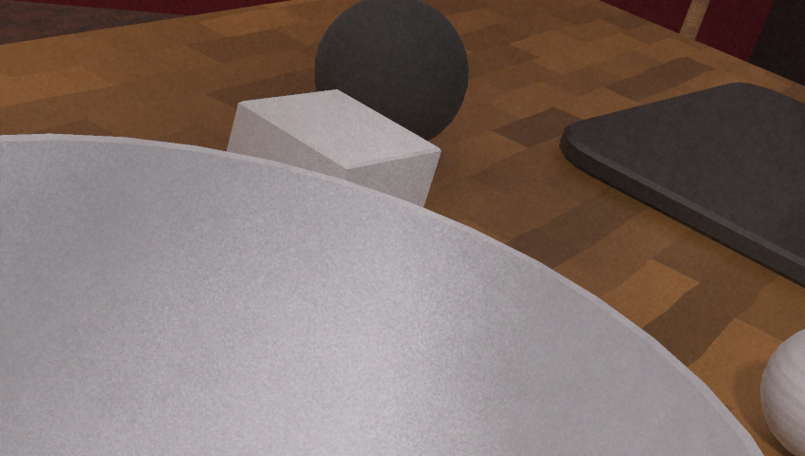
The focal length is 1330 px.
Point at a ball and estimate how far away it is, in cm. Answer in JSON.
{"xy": [396, 63], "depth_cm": 46.0}
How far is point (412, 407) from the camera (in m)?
0.294
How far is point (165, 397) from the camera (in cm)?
28.9
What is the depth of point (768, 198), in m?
0.542
